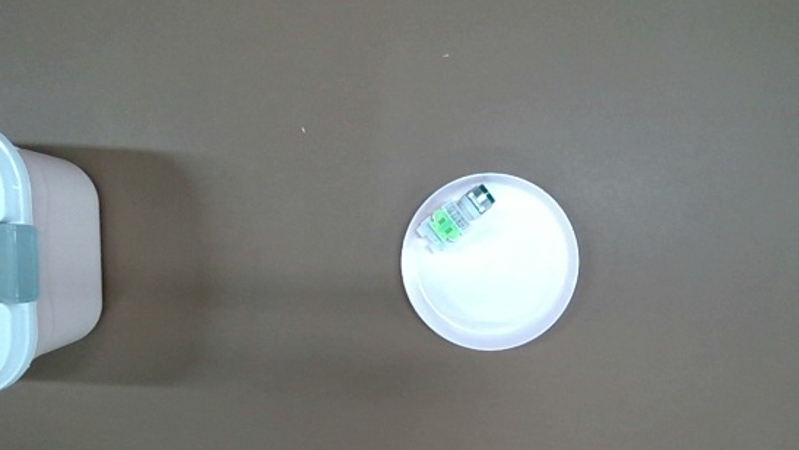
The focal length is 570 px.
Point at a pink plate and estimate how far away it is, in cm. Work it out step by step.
Position in the image: (507, 300)
Edge pixels: (427, 325), (553, 199)
Size in the image = √((553 − 427)² + (325 − 199)²) = 178 px
Physical size ≈ 18.6 cm
Distance = focal length × physical size ÷ size in the image = 570 × 18.6 ÷ 178 = 59.6 cm
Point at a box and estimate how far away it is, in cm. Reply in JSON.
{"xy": [40, 263], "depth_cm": 49.4}
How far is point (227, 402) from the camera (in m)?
0.628
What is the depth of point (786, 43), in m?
0.571
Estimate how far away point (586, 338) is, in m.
0.612
